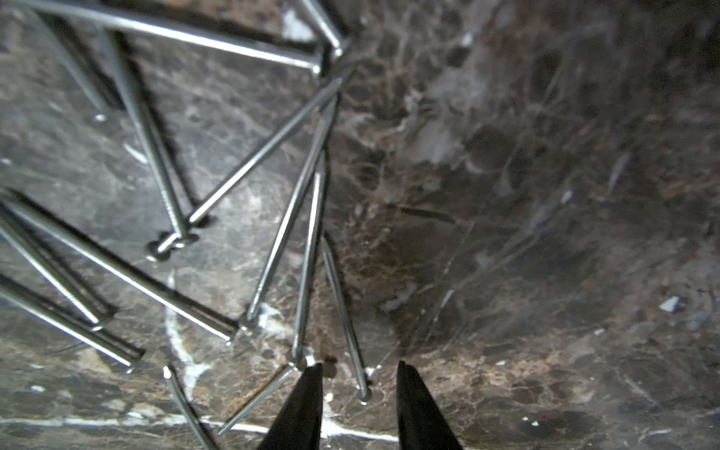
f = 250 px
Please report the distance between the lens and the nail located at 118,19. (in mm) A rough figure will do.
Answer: 53 millimetres
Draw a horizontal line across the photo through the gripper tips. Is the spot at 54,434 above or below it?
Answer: Below
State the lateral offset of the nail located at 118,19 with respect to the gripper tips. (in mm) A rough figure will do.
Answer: Left by 50 millimetres
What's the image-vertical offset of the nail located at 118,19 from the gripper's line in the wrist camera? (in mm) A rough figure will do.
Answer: Up by 101 millimetres
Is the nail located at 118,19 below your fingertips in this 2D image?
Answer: No
